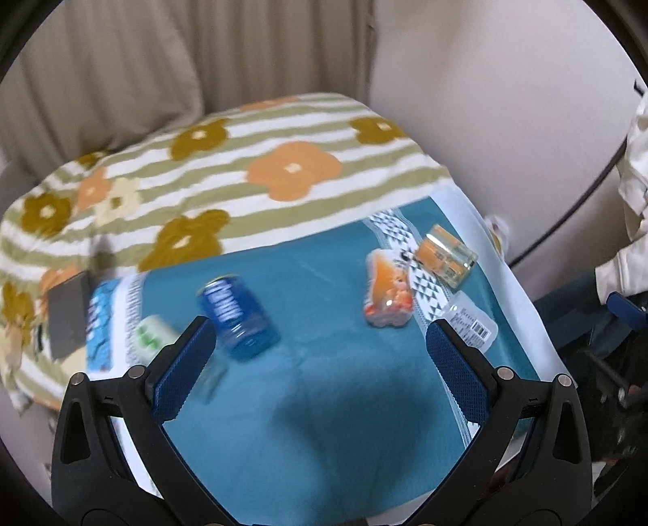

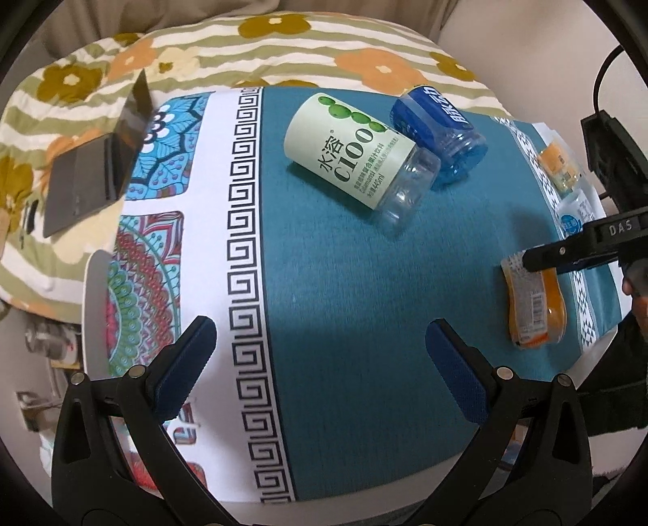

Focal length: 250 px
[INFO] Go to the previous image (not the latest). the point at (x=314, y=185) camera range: 70.5 centimeters
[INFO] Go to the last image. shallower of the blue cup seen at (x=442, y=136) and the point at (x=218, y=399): the point at (x=218, y=399)
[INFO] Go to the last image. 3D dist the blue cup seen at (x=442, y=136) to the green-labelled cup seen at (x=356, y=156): 9.0 centimeters
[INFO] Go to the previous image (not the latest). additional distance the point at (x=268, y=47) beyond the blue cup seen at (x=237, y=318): 65.6 centimeters
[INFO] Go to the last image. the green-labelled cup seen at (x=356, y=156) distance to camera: 15.1 centimeters
